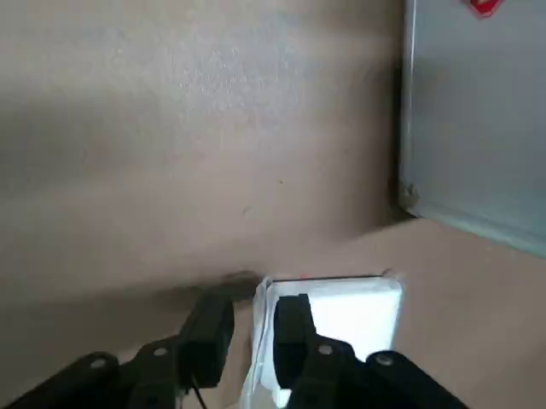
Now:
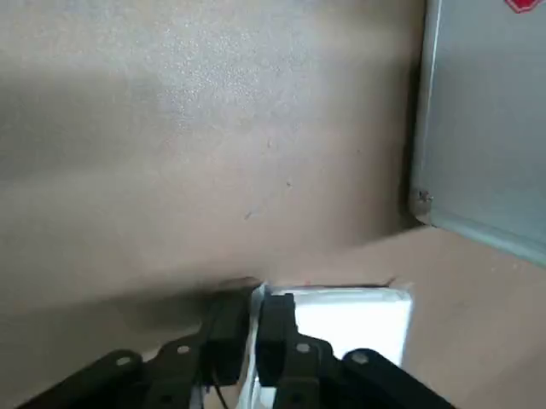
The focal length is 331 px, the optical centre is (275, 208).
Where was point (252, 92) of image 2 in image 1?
[243, 100]
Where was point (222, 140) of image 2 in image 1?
[218, 144]
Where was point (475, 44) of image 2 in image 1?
[448, 47]
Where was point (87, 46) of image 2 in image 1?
[95, 67]
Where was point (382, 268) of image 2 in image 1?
[376, 259]
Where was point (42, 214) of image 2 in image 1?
[60, 216]
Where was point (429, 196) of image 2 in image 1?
[414, 188]
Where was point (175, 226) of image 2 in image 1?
[178, 224]
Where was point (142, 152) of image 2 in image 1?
[147, 158]
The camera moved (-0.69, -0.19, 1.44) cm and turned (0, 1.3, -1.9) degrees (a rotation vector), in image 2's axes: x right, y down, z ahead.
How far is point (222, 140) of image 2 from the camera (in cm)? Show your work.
Same point in image 1: (218, 144)
Lens distortion: small
Without the rotation = (218, 144) rotated by (0, -1.3, 1.9) degrees = (212, 142)
Shift in x = 212 - 222 = -10 px
Pixels from centre = 212 - 275 = -63 px
Depth = (focal length * move right - pixels from centre * move ahead) / shift = (331 * (-0.69) - (-63) * 1.44) / (-10) = (-228.39 - (-90.72)) / (-10) = -137.67 / (-10) = 13.8 cm
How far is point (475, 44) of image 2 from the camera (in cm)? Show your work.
Same point in image 1: (448, 47)
Lens distortion: small
Without the rotation = (448, 47) rotated by (0, -1.3, 1.9) degrees = (444, 55)
Shift in x = 444 - 475 = -31 px
Pixels from centre = 444 - 275 = 169 px
Depth = (focal length * move right - pixels from centre * move ahead) / shift = (331 * (-0.69) - 169 * 1.44) / (-31) = (-228.39 - 243.36) / (-31) = -471.75 / (-31) = 15.2 cm
